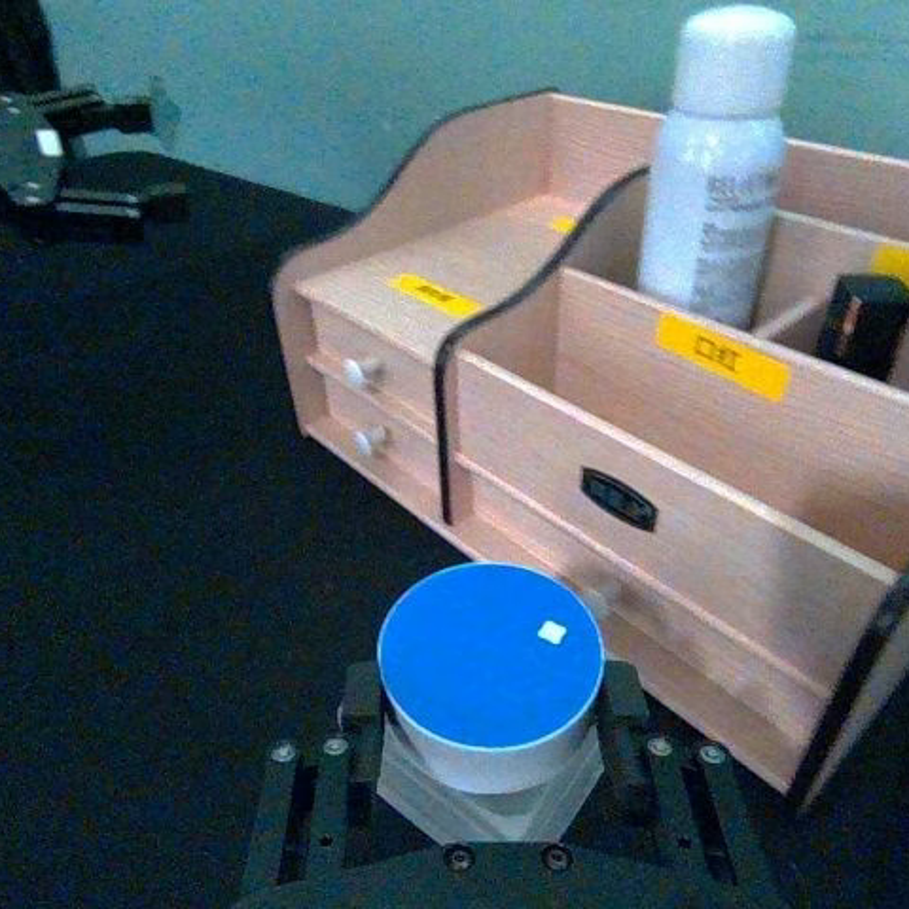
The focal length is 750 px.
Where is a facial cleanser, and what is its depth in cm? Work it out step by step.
Pixel: (718, 171)
Opposite edges: (658, 148), (778, 173)
Size in pixels = √((778 - 658)² + (173 - 148)²) = 123 px
Physical size ≈ 4.0 cm
Distance from the camera = focal length · physical size / size in pixels = 750 · 4.0 / 123 = 24.4 cm
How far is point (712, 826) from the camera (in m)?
0.123
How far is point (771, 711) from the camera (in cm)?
23.3
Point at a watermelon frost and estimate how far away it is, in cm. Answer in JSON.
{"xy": [485, 663], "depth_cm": 15.2}
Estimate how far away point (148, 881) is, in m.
0.218
